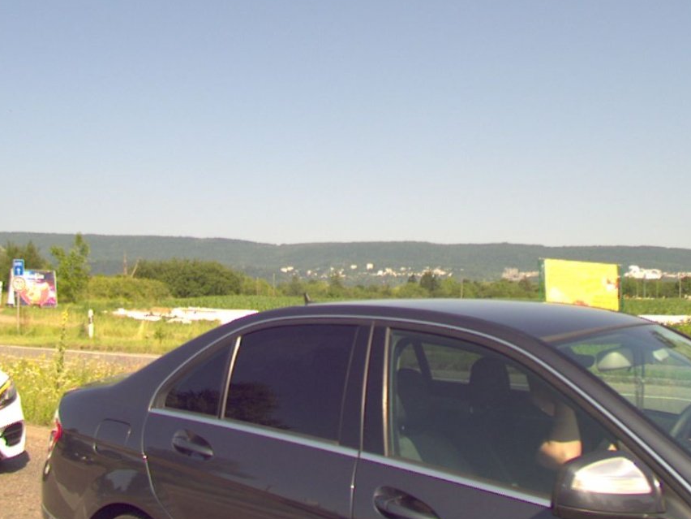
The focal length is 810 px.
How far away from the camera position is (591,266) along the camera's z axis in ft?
85.8

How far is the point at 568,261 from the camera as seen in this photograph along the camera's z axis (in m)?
25.7

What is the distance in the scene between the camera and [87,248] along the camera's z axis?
70299mm

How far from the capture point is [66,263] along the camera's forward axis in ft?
228

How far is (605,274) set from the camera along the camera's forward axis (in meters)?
26.4

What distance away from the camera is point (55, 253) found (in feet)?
219

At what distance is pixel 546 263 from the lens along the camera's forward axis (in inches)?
995

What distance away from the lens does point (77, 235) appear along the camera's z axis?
69315 millimetres
